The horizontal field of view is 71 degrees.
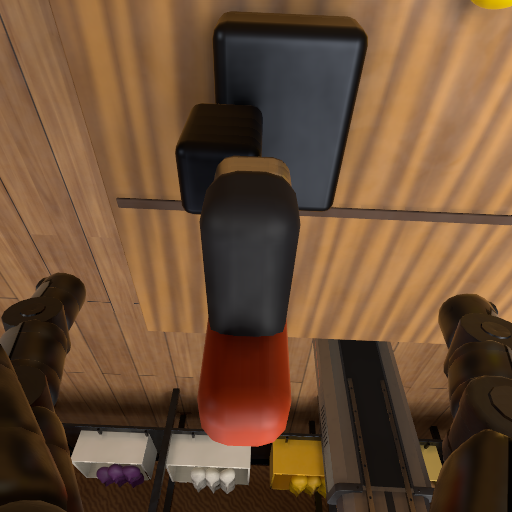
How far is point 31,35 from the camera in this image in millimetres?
1016

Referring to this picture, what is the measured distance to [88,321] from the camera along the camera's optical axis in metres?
1.959

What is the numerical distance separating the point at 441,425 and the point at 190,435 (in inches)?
75.65

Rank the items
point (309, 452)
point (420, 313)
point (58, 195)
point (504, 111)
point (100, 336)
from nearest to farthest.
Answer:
point (504, 111)
point (420, 313)
point (58, 195)
point (100, 336)
point (309, 452)

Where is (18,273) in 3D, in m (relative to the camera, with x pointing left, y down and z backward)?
(1.137, 0.084, -1.707)

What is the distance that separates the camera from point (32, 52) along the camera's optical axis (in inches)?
41.19

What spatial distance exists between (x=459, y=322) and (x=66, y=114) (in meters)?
1.350

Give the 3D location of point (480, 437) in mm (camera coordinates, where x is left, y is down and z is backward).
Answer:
(-47, 38, -75)

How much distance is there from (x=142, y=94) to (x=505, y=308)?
495 mm

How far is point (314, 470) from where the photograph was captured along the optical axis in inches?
85.82

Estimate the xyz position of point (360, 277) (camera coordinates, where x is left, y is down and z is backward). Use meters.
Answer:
(-0.127, 0.026, -0.433)

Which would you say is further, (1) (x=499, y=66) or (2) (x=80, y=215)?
(2) (x=80, y=215)

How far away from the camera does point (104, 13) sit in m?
0.255

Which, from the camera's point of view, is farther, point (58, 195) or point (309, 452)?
point (309, 452)

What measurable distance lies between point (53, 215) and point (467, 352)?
64.32 inches

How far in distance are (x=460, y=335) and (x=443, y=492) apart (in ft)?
0.180

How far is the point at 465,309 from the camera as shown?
0.122 metres

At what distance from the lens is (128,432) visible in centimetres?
230.3

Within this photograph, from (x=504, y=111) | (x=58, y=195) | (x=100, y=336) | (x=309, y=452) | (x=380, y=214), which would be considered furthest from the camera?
(x=309, y=452)

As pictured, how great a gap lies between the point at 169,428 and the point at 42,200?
63.01 inches

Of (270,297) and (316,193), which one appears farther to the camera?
(316,193)

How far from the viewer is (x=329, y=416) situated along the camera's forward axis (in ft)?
2.909

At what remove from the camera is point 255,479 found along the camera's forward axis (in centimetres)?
285.3
